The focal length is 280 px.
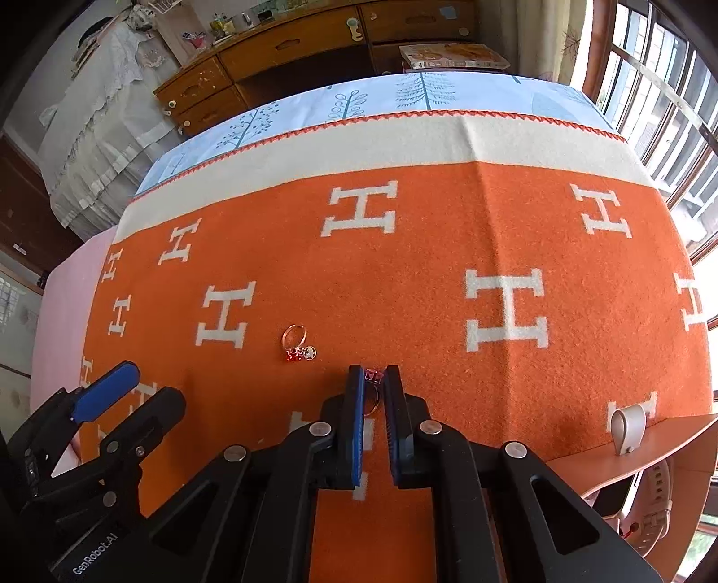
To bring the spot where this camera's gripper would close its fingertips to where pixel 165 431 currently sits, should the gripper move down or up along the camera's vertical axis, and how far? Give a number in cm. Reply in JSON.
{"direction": "down", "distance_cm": 2.2}

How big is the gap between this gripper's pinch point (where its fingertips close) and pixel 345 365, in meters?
0.019

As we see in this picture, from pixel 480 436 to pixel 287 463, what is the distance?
9.2 centimetres

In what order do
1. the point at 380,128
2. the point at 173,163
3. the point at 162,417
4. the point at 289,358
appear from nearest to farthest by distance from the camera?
the point at 162,417
the point at 289,358
the point at 380,128
the point at 173,163

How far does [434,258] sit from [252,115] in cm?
32.0

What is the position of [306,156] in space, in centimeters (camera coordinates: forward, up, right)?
(20.1, 12.8, -5.4)

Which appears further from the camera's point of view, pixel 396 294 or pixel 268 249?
pixel 268 249

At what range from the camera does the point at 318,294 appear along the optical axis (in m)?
0.155

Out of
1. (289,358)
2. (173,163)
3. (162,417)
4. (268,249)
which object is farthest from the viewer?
(173,163)

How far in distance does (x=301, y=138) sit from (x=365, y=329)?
0.193 meters

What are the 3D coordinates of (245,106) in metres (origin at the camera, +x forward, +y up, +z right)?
(0.763, 0.779, -0.487)

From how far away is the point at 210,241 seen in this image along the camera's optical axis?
194mm

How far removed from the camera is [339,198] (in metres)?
0.176

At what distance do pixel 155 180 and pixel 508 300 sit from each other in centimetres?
46.6

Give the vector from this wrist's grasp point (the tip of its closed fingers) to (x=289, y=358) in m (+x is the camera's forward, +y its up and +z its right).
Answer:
(0.016, 0.009, -0.047)

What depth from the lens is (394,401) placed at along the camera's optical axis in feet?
0.310

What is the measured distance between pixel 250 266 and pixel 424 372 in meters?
0.132

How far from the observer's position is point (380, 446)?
122 mm

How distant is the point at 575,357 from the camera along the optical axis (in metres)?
0.114

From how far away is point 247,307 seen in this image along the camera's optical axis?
164 millimetres

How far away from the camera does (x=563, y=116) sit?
172 mm

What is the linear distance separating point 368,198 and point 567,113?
0.794ft

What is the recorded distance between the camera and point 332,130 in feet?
0.682

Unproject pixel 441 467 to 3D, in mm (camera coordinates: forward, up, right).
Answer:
(62, -42, 18)

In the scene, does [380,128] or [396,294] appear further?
[380,128]

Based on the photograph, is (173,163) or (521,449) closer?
(521,449)

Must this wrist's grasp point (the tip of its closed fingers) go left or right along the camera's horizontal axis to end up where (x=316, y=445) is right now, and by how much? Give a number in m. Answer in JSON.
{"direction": "left", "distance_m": 0.017}
